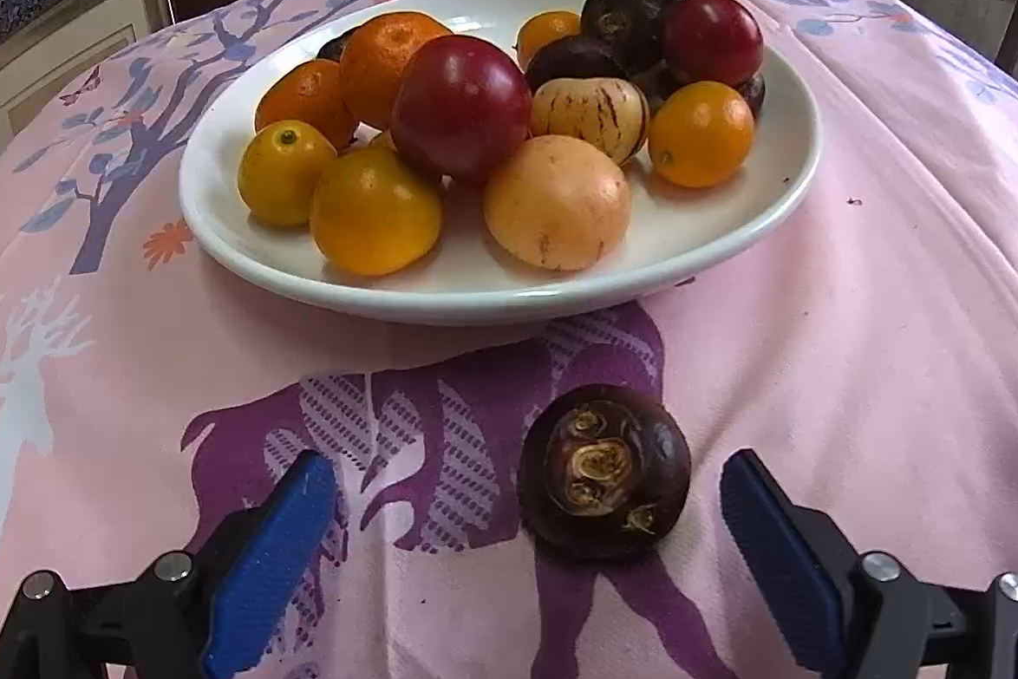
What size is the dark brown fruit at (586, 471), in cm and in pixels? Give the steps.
Actual size: about 3.7 cm
Edges: (520, 464), (688, 482)
Apparent size = sqrt((688 - 520)^2 + (482 - 464)^2) = 169 px
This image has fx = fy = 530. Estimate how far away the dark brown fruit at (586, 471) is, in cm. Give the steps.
Depth = focal length * actual size / apparent size = 530 * 3.7 / 169 = 11.6 cm
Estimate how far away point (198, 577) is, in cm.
6.6
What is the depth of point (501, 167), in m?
0.15
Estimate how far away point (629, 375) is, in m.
0.14
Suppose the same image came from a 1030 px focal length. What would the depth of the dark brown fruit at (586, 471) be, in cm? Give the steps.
Depth = focal length * actual size / apparent size = 1030 * 3.7 / 169 = 22.6 cm
